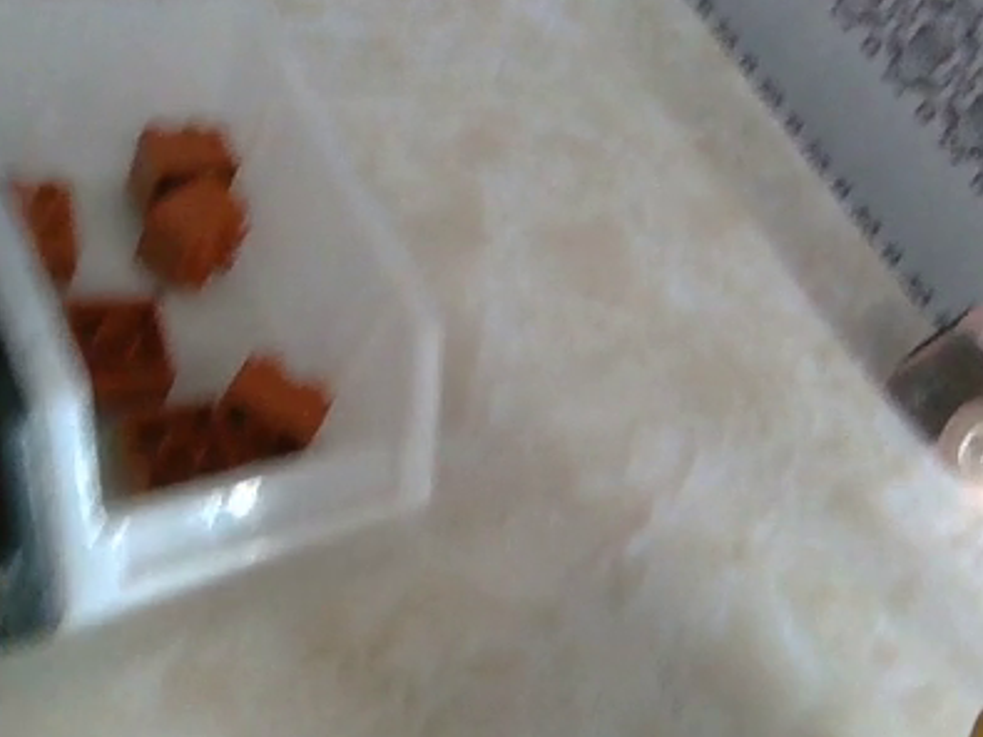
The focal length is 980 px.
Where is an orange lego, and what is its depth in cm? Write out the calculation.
Position in the image: (118, 334)
Endpoints: (108, 298), (137, 407)
Apparent size = sqrt((137 - 108)^2 + (407 - 298)^2) = 113 px
Actual size ≈ 3.7 cm
Distance = focal length * actual size / apparent size = 980 * 3.7 / 113 = 32.1 cm
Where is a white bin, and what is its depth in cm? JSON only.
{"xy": [36, 85], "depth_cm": 31.7}
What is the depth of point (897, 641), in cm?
43.1
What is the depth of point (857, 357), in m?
0.531
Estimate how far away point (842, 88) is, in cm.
67.3
